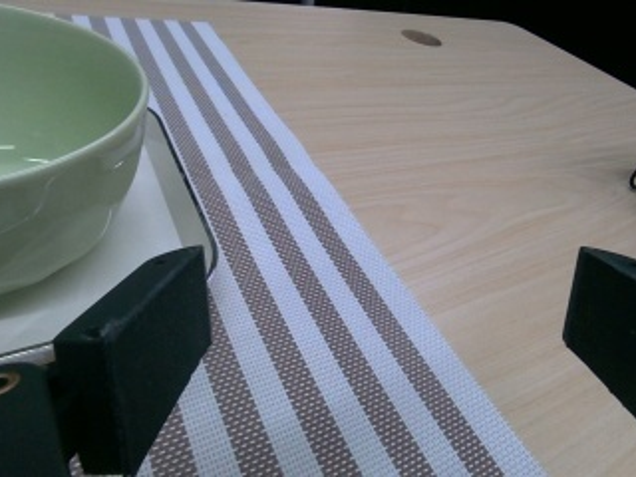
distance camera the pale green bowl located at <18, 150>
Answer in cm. 19.5 centimeters
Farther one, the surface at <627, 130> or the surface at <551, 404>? The surface at <627, 130>
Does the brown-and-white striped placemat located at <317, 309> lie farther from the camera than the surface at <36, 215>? Yes
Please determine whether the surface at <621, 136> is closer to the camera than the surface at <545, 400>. No
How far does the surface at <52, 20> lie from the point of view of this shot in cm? 17.6 centimeters
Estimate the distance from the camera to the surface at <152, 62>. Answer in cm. 31.9 centimeters
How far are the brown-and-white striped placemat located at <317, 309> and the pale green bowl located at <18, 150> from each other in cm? 14.6 centimeters
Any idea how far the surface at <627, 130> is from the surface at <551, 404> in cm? 36.4 centimeters
